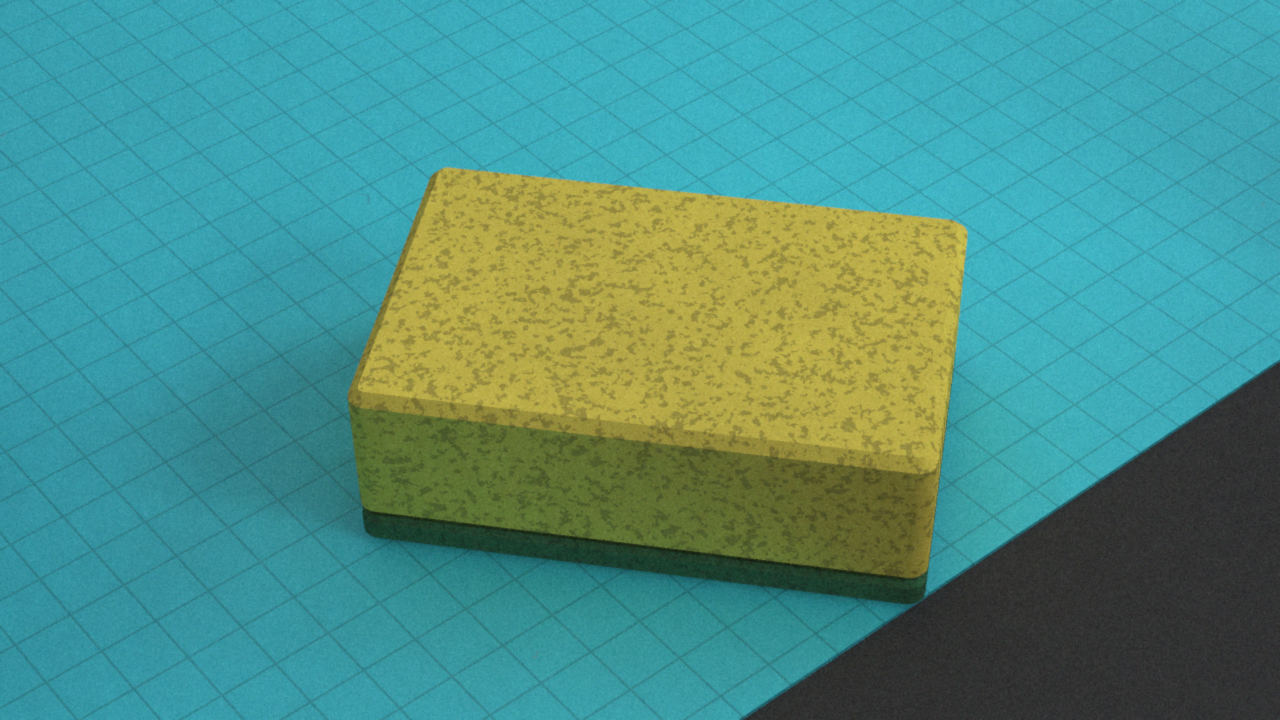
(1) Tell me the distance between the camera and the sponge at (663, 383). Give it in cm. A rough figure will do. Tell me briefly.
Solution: 43 cm, roughly.
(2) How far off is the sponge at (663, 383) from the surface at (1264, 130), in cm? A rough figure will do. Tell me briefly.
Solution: Around 18 cm, point to point.
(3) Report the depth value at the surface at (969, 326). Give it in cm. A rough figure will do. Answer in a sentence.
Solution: It's roughly 49 cm from the lens.
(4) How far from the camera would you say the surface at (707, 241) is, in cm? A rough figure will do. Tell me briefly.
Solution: Roughly 46 cm from the viewpoint.
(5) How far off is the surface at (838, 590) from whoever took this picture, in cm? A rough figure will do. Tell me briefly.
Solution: Close to 44 cm.
